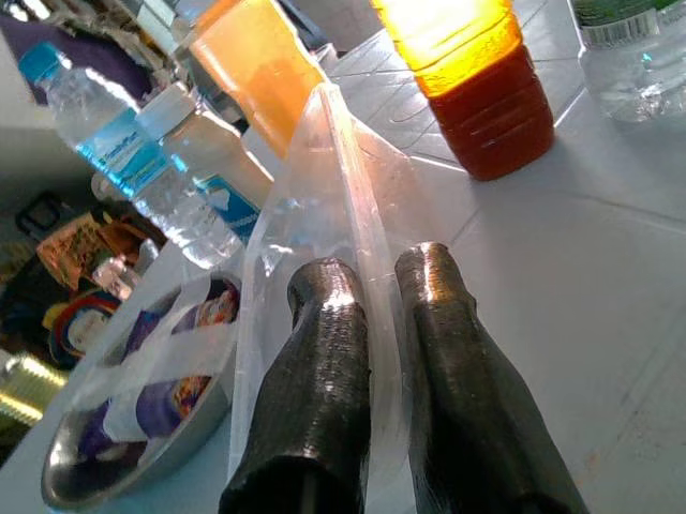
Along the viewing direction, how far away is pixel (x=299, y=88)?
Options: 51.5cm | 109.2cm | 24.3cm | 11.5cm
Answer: 24.3cm
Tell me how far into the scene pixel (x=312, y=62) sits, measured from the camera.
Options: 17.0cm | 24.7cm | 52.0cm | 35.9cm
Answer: 24.7cm
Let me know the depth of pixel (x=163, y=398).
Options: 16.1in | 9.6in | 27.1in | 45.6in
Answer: 9.6in
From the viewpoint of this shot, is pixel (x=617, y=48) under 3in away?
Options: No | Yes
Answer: No
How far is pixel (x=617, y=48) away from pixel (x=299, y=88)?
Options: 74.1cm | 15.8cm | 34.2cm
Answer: 15.8cm
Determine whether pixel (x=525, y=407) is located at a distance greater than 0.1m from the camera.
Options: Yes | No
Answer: No
